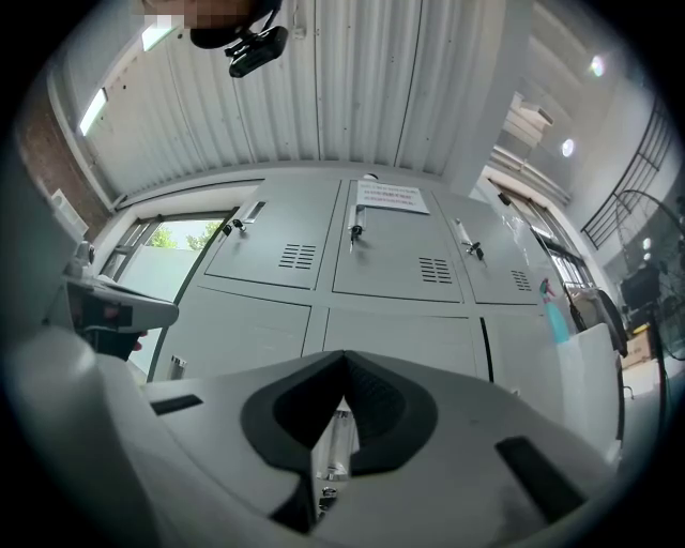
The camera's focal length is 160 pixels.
Prompt: Quick one: depth of pixel 210,241?
(A) 1272 mm (B) 2472 mm
Response: (A)

Prompt: Quick one: depth of pixel 393,254?
(A) 91 mm (B) 341 mm (C) 660 mm (D) 176 mm
Response: (B)

Prompt: Quick one: depth of pixel 390,185?
(A) 299 mm (B) 508 mm
Response: (B)

Prompt: Quick one: depth of pixel 347,287?
(A) 202 mm (B) 294 mm (C) 139 mm
Response: (B)

